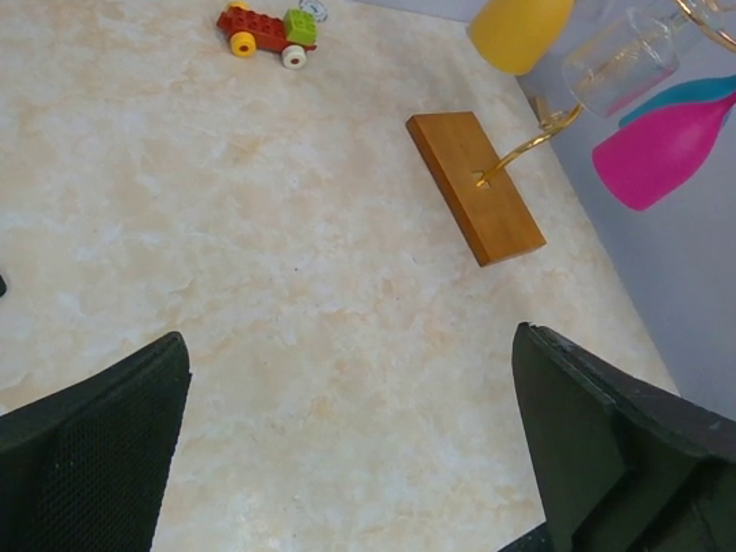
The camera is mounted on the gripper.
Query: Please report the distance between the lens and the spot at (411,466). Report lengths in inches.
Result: roughly 21.8 inches
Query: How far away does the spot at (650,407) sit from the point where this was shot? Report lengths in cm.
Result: roughly 9.4 centimeters
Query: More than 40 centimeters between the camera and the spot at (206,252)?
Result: yep
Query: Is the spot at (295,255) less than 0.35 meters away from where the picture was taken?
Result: nope
